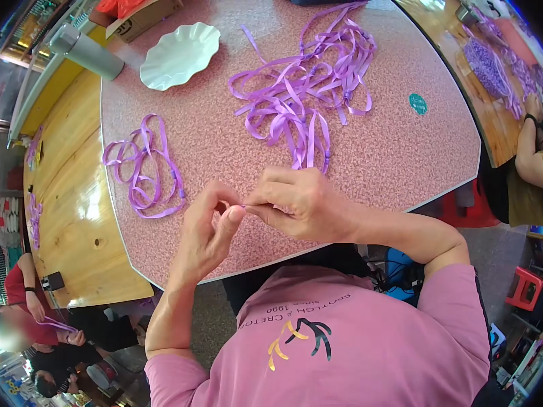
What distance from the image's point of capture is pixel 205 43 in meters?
0.33

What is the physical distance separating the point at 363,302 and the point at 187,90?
46.7 centimetres

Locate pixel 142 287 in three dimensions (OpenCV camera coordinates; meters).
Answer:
(-0.324, 0.209, 0.419)

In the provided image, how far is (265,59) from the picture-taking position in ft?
1.07

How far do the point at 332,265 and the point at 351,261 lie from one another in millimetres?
50

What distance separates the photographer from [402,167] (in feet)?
1.02

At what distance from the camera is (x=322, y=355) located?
177 millimetres

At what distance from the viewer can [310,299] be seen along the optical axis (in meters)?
0.29

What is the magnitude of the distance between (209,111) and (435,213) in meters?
1.25

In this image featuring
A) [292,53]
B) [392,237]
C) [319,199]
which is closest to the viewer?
[319,199]

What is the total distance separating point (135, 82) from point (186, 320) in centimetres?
52.0

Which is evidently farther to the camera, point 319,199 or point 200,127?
point 200,127

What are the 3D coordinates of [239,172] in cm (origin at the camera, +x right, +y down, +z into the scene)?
(-5.3, -5.1, 33.7)

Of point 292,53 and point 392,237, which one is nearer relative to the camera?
point 392,237

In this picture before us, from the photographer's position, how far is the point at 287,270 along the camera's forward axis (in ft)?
1.44

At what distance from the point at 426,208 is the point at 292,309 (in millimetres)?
1099

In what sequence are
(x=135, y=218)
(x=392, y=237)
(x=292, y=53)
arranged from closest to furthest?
(x=392, y=237), (x=292, y=53), (x=135, y=218)

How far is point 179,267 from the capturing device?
23.5 centimetres

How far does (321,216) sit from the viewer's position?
20.8 cm

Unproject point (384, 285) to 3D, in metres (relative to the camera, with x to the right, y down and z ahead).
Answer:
(0.422, 0.298, 0.651)

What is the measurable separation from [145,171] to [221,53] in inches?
11.13

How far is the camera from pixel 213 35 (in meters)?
0.31
